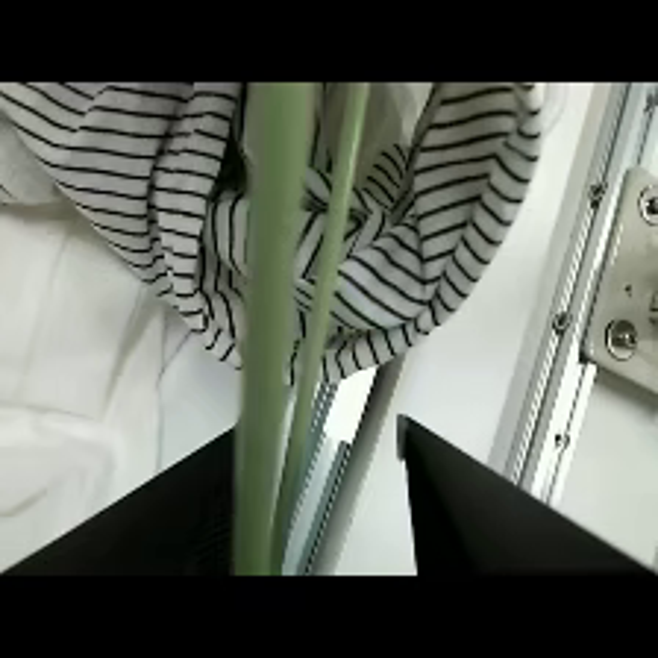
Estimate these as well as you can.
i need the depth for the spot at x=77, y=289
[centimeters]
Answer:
Looks like 23 centimeters.
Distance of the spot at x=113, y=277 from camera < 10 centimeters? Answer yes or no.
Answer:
No.
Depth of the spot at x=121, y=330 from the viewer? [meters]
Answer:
Maybe 0.24 meters.
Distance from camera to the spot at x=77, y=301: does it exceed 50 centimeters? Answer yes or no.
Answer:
No.
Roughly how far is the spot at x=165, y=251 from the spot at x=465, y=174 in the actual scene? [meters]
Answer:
The distance is about 0.09 meters.
